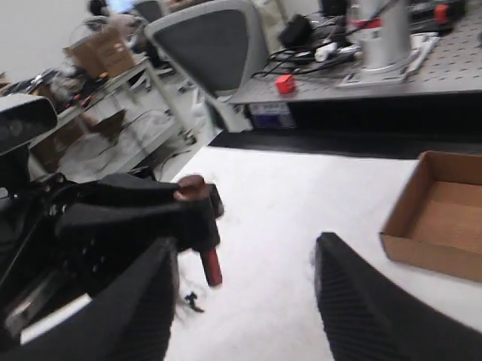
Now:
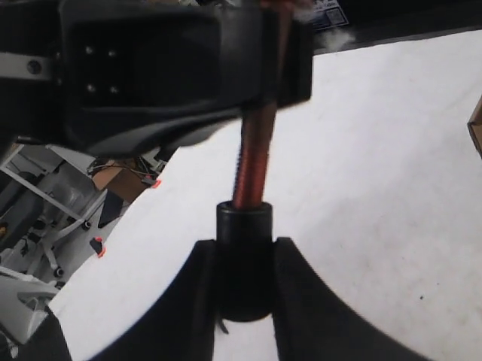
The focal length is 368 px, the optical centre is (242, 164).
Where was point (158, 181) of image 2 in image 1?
hidden
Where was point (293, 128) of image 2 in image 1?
[333, 197]
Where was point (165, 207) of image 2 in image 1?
hidden
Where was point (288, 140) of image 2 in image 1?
[328, 208]
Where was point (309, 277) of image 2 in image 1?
on the gripper
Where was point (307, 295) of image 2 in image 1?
on the gripper
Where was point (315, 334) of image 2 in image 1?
on the gripper
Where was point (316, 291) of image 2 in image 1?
on the gripper
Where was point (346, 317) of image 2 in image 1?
on the gripper
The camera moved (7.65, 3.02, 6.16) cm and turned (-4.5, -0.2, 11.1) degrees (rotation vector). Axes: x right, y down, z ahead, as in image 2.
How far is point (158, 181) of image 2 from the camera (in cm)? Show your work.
Same point in image 1: hidden, so can't triangulate
Depth ~ 67.2 cm
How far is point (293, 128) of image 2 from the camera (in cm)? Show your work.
Same point in image 1: (333, 197)
Lens distortion: small
Without the rotation = (333, 197) rotated by (4.5, 0.2, -11.1) degrees = (336, 150)
Disparity in x = 336 - 293 = 43 px
Pixels from centre = 336 - 242 = 94 px
Depth = (focal length * move right - pixels from centre * move ahead) / disparity = (368 * 7.65 - 94 * 6.16) / 43 = (2815.2 - 579.04) / 43 = 2236.16 / 43 = 52.0 cm
